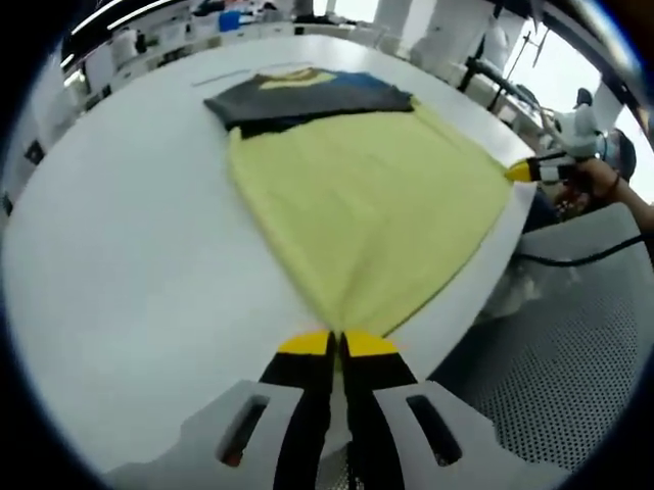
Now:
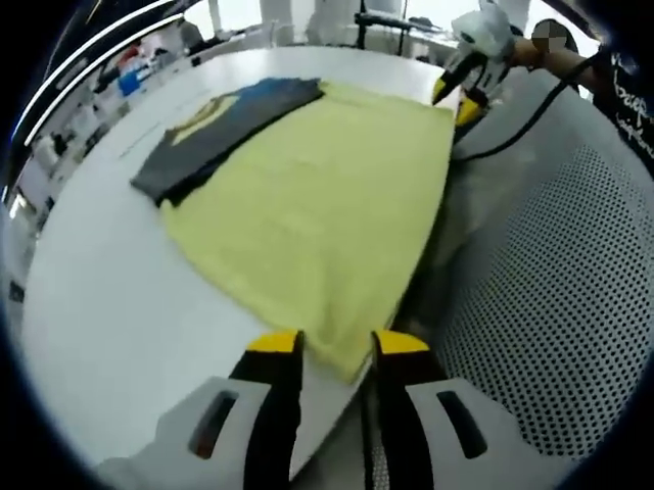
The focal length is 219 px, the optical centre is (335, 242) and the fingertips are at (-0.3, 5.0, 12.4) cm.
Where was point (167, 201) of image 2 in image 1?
[237, 130]
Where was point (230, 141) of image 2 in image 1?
[317, 109]
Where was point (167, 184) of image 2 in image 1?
[243, 116]
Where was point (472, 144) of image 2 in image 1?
[538, 244]
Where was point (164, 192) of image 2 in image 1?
[238, 121]
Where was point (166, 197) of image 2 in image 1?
[238, 126]
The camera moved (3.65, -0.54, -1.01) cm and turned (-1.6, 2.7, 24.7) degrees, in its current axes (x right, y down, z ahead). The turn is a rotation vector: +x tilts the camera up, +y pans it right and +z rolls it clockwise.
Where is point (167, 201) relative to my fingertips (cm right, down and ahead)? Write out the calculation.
Same point in image 1: (237, 130)
Lens distortion: too large to triangulate
Estimated depth ≈ 18.7 cm
Right of the camera ≈ -18.8 cm
Down from the camera ≈ -4.6 cm
From the fingertips = (right, down, depth) - fingertips = (-18.8, -4.6, 18.7) - (-0.3, 5.0, 12.4) = (-18.5, -9.6, 6.3) cm
Would closing now pinch that exact spot? no
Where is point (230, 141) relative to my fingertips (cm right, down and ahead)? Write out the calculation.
Same point in image 1: (317, 109)
Lens distortion: too large to triangulate
Estimated depth ≈ 22.6 cm
Right of the camera ≈ -13.0 cm
Down from the camera ≈ -12.5 cm
From the fingertips = (right, down, depth) - fingertips = (-13.0, -12.5, 22.6) - (-0.3, 5.0, 12.4) = (-12.7, -17.5, 10.2) cm
Would closing now pinch that exact spot? no
